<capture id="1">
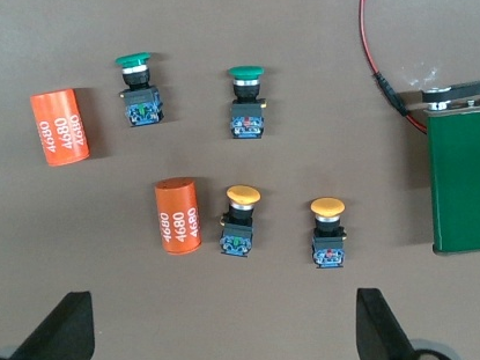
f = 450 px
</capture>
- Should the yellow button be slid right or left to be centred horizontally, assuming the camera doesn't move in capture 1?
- Left
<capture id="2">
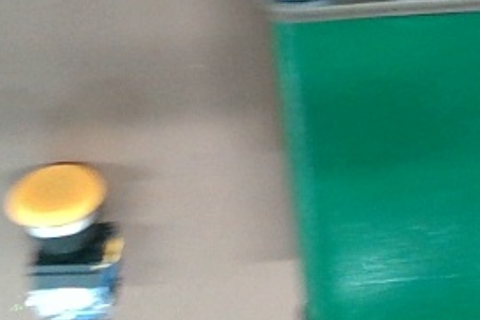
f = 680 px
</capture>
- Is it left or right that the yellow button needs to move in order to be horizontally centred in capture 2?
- Right
